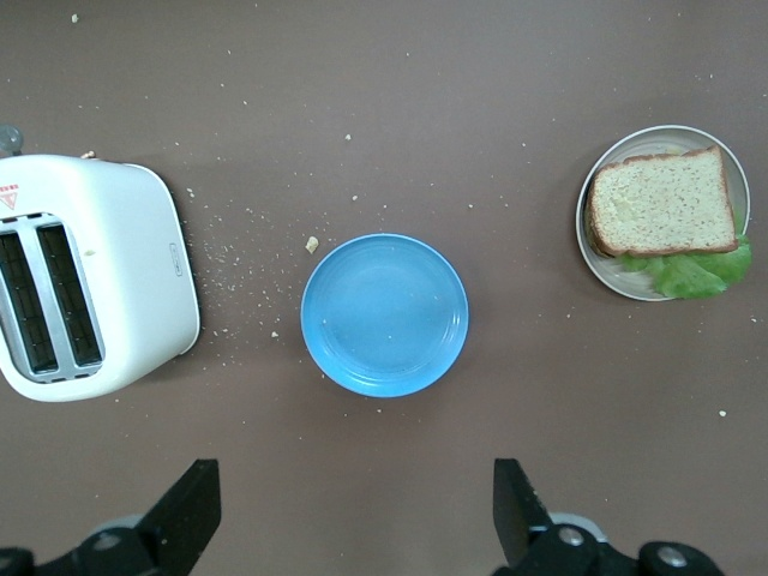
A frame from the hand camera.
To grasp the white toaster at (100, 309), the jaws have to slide left.
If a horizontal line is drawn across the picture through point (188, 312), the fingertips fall below it.
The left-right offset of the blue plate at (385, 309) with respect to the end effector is 7 millimeters right.
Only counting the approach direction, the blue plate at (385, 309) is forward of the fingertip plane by 403 millimeters.
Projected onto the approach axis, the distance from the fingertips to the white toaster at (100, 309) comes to 242 millimeters.
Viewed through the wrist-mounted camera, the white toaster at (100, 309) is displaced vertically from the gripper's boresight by 27 millimeters up.
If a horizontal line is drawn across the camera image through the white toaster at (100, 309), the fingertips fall below it.
